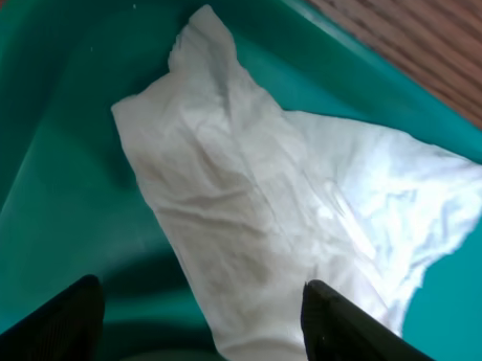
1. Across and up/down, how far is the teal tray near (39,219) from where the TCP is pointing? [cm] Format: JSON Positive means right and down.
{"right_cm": -5.7, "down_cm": -0.5}
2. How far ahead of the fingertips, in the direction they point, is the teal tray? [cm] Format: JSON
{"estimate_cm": 3.0}
